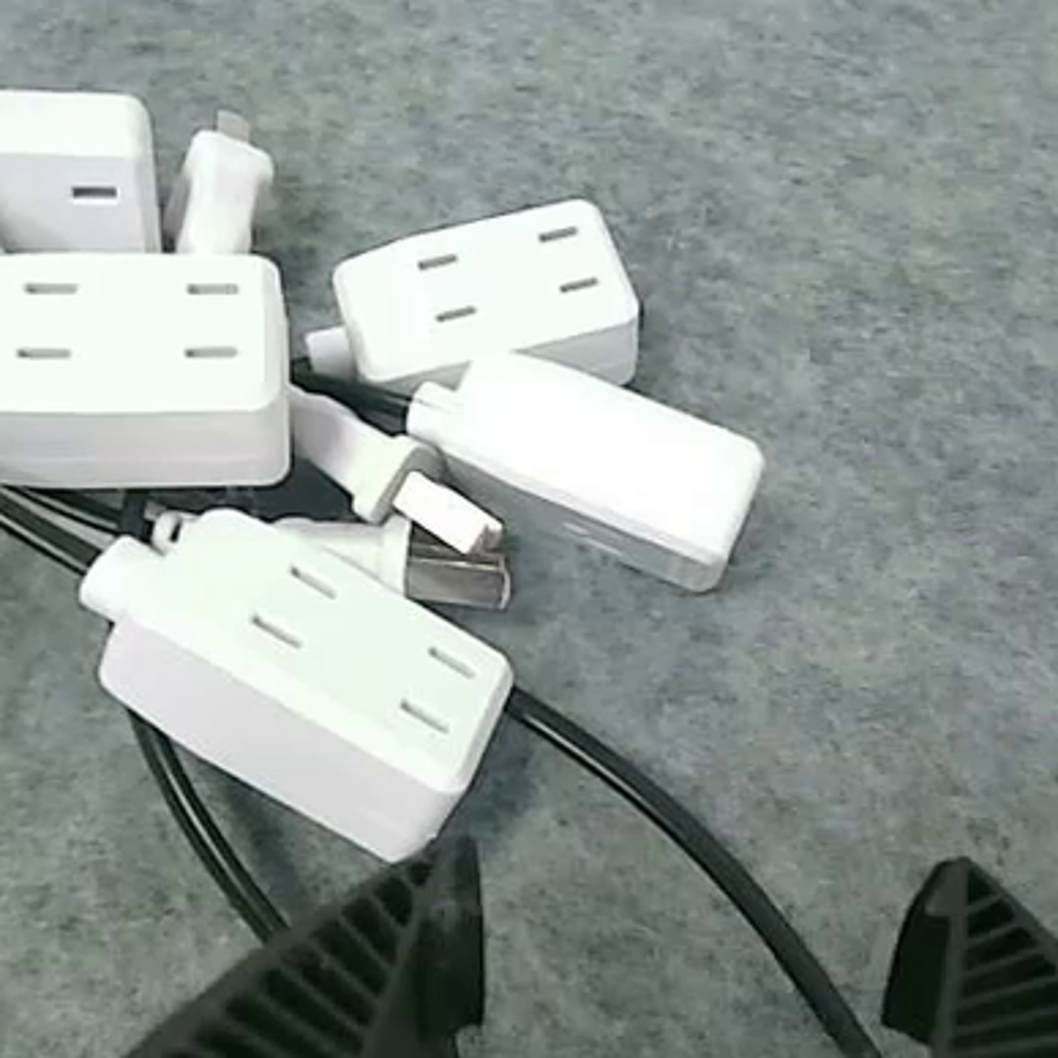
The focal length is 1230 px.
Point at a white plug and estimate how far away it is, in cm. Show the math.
Pixel: (527, 282)
Endpoints: (335, 298), (632, 290)
Size in the image = √((632 − 335)² + (298 − 290)²) = 297 px
Real size ≈ 4.8 cm
Depth = focal length × real size / size in the image = 1230 × 4.8 / 297 = 19.9 cm
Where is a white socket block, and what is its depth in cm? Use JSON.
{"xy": [53, 167], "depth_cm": 18.7}
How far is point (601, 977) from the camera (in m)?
0.17
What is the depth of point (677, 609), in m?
0.20
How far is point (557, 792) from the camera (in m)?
0.18
